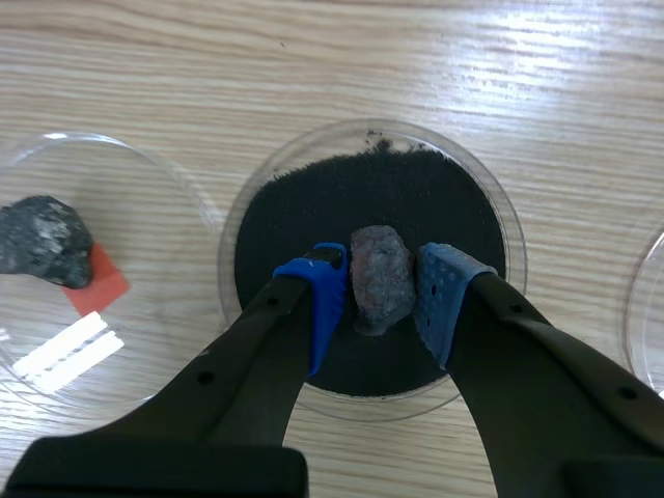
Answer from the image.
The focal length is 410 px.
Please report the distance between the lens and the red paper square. 14.3 cm or so.
